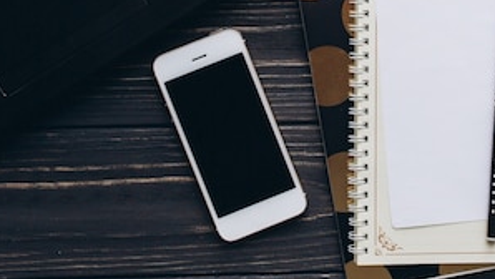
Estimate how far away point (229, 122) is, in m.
0.624
